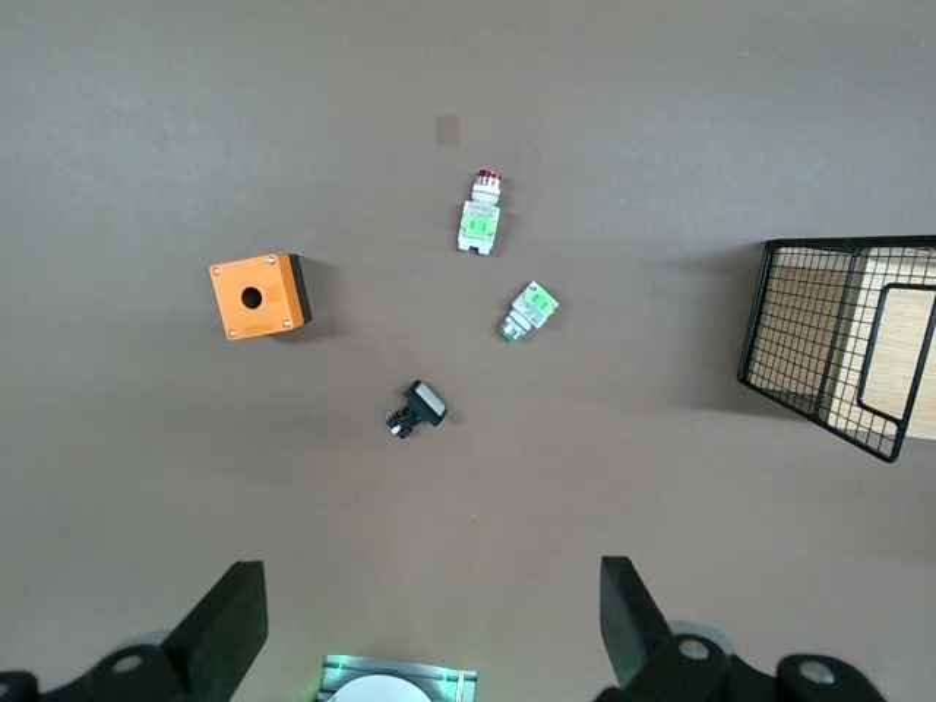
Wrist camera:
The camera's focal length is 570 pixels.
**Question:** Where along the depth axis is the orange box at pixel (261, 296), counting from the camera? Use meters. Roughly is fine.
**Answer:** 0.57 m

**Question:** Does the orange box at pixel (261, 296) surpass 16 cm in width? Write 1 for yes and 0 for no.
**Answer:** 0

